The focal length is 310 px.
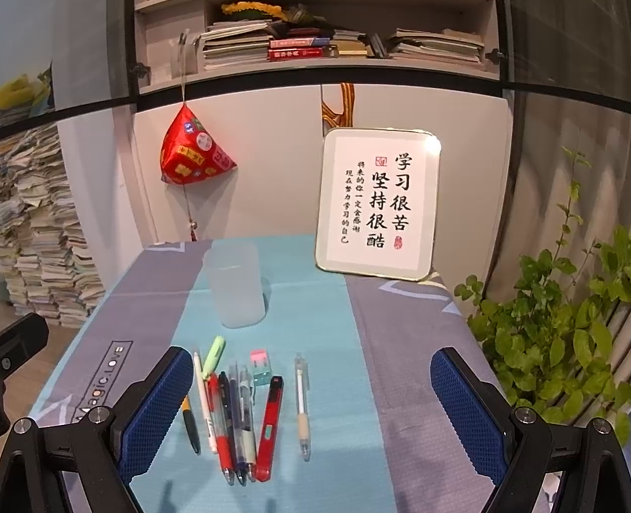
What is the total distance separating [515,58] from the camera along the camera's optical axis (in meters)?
0.59

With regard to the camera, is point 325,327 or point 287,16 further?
point 287,16

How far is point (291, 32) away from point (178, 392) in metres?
0.95

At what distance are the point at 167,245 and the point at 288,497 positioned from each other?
57.2cm

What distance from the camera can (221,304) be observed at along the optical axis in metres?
0.39

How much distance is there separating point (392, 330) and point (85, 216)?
0.92 m

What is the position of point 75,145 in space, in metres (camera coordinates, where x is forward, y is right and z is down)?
(0.647, -0.684, -0.322)

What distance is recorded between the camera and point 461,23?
2.465 feet

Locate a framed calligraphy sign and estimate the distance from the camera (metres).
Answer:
(378,203), 0.483 metres

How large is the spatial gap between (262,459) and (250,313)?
201 millimetres

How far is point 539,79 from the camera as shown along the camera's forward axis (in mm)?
526

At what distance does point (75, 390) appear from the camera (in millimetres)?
283

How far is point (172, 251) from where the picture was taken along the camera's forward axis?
605 millimetres

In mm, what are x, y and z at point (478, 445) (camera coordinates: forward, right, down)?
(67, 47, 53)

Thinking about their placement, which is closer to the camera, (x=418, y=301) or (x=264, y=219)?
(x=418, y=301)

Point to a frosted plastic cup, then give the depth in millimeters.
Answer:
(237,284), 371 millimeters

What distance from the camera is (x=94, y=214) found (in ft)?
2.48

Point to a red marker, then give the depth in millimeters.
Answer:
[270,427], 265 millimeters

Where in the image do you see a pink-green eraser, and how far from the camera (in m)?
(260, 363), 0.337 m

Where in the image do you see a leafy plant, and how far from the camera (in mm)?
[566, 321], 479 mm

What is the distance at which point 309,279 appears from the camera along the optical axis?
1.643 feet

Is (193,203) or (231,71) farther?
(193,203)

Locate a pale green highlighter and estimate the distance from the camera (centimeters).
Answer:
[215,350], 35.0 centimeters
